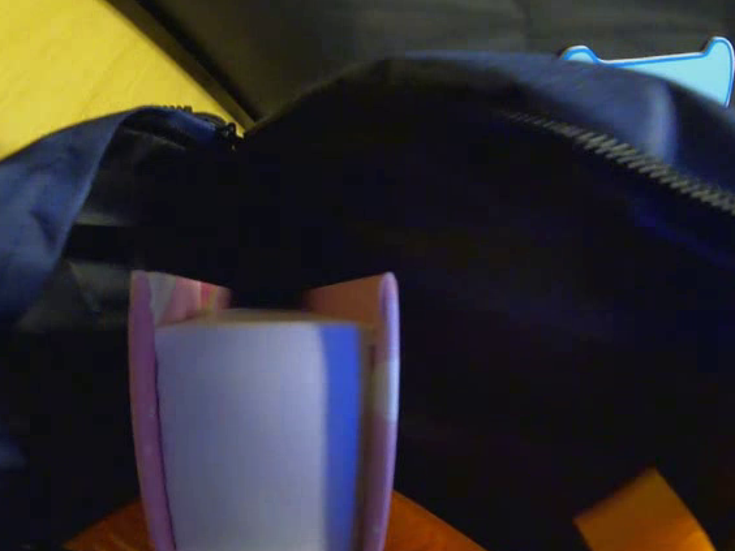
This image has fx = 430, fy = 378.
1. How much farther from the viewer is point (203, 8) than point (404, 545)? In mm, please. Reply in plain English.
The distance from the camera to point (203, 8) exceeds that to point (404, 545) by 191 millimetres.
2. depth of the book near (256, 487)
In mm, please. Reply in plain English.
The book near (256, 487) lies at roughly 56 millimetres from the camera.
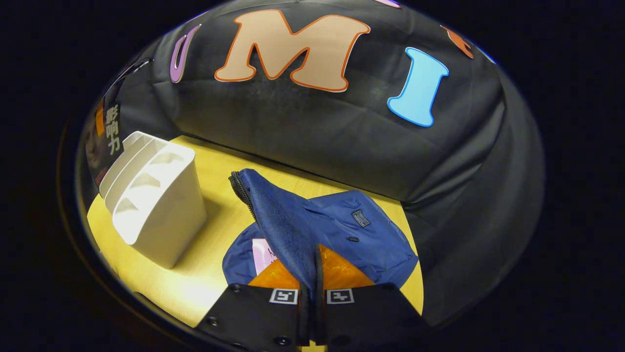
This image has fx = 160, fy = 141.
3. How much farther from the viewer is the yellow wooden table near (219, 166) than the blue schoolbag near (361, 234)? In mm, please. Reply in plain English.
The distance from the camera to the yellow wooden table near (219, 166) exceeds that to the blue schoolbag near (361, 234) by 180 millimetres.
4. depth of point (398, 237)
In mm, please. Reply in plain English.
Point (398, 237) lies at roughly 296 millimetres from the camera.
